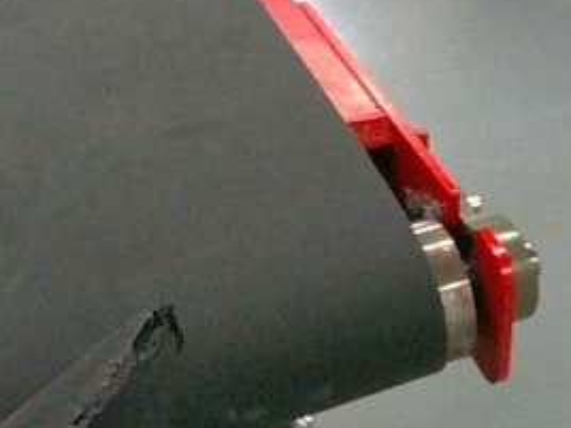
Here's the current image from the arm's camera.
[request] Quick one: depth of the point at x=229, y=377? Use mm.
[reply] Approximately 438 mm
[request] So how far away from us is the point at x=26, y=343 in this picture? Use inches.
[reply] Approximately 17.3 in
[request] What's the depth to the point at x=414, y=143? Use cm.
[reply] Approximately 54.9 cm
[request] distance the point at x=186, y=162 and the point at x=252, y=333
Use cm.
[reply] Approximately 15.2 cm
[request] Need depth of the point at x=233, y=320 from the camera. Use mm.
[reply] Approximately 446 mm
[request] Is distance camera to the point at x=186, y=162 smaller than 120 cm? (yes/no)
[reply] Yes
